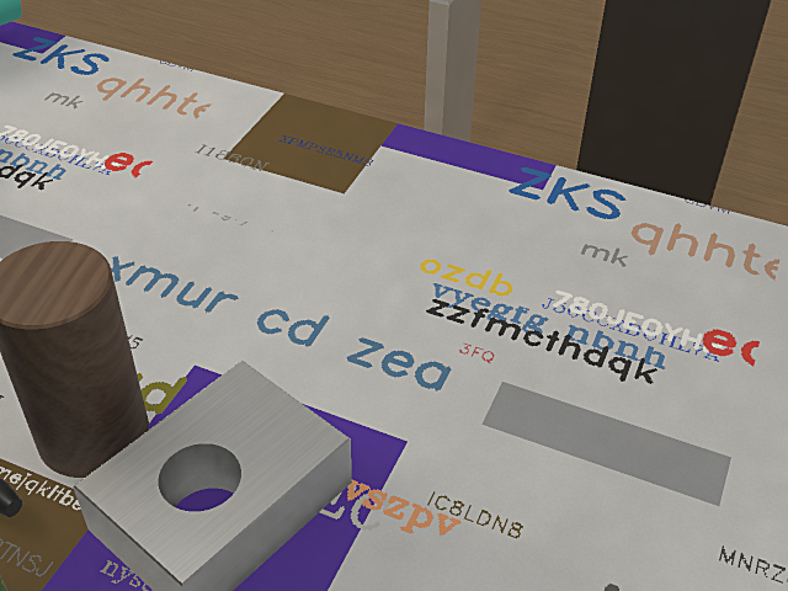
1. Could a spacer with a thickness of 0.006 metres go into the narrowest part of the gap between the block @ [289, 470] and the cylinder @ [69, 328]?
yes
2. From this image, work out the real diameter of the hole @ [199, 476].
0.023 metres
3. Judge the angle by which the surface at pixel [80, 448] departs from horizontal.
90 deg
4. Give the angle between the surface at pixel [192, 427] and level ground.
0 deg
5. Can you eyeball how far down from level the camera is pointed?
44 deg
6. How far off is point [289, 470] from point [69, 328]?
0.073 metres
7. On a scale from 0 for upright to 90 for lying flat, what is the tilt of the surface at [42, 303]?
90 deg
